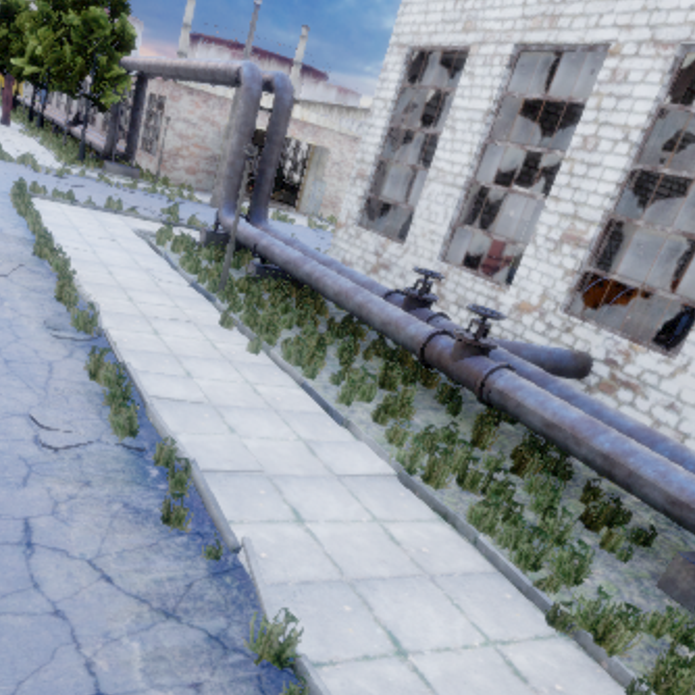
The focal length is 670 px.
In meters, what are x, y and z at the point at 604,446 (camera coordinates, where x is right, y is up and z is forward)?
(3.24, -1.35, 9.07)

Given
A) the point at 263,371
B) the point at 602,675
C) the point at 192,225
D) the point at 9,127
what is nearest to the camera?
the point at 602,675

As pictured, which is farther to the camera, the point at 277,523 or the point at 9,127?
the point at 9,127

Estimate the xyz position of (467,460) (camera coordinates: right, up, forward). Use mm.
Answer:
(1571, -1592, 9225)

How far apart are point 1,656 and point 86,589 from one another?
0.95m

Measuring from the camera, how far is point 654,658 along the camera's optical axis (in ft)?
21.7

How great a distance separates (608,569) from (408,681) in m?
4.10

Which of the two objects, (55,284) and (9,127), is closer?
(55,284)

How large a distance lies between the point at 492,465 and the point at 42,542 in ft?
22.3

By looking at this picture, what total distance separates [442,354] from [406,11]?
46.4 feet

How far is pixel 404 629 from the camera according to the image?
18.8ft

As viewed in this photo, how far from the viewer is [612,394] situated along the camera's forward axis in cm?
1426

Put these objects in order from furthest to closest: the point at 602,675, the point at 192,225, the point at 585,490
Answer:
the point at 192,225
the point at 585,490
the point at 602,675

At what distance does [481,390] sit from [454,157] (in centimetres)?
1005

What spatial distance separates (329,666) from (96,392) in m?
5.06

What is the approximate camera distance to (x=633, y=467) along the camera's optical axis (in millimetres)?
8686

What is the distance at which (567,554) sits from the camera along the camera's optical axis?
762 cm

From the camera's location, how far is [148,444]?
25.0ft

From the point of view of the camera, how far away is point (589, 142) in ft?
51.9

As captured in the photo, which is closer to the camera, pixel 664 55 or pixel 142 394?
pixel 142 394

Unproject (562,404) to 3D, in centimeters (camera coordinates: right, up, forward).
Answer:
(295, -89, 991)

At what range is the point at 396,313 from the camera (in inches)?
520

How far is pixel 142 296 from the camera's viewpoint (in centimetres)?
1394
